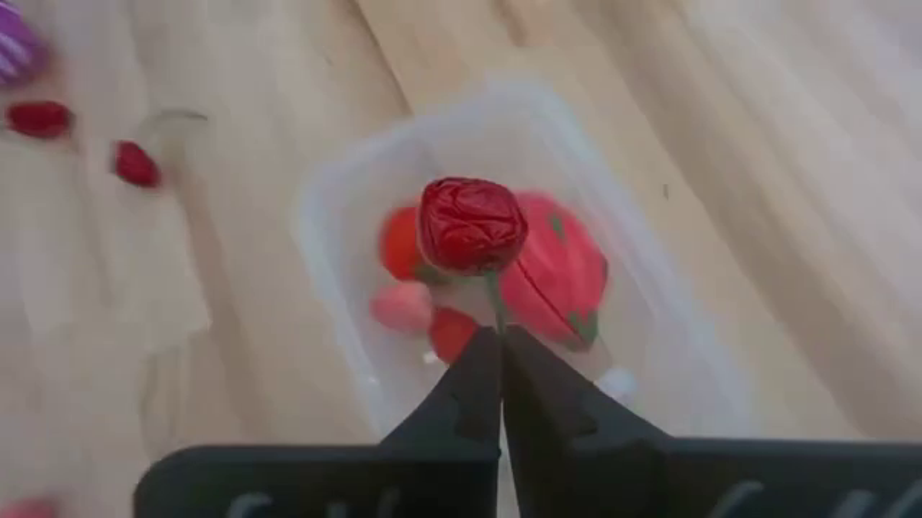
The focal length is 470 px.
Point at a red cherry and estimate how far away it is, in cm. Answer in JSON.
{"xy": [136, 167], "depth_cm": 25.0}
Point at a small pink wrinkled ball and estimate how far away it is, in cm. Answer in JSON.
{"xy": [401, 302], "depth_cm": 19.5}
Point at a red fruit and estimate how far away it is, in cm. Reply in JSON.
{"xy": [453, 328], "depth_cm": 19.9}
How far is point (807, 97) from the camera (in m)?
0.242
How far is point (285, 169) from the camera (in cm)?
25.5
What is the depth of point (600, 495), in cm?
4.9
